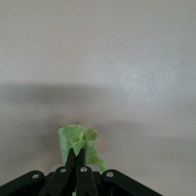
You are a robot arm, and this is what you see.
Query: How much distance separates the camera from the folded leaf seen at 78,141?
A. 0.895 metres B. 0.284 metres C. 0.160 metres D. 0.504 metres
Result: C
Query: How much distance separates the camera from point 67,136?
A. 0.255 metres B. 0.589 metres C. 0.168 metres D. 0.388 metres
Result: C
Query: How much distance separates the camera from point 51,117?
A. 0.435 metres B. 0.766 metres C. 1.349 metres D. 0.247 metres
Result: D
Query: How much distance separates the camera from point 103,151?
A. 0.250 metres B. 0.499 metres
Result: A
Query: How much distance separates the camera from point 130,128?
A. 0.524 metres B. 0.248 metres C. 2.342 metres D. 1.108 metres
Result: B
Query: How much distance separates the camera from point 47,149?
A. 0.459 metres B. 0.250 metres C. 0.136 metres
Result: B
